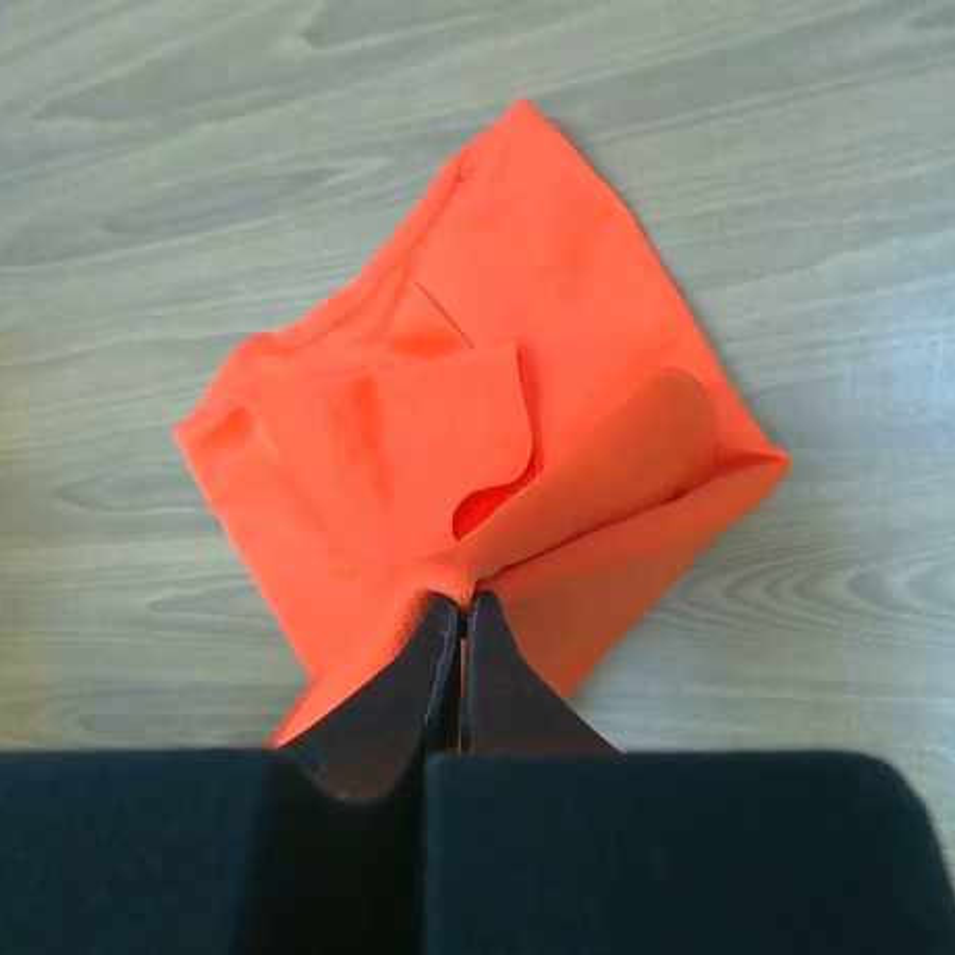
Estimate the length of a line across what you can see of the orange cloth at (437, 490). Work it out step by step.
Actual size ≈ 24.9 cm
Opposite edges: (283, 627), (672, 283)
Apparent size = √((672 - 283)² + (627 - 283)²) = 519 px
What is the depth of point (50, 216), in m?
0.472
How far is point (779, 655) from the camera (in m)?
0.329
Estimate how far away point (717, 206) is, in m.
0.330
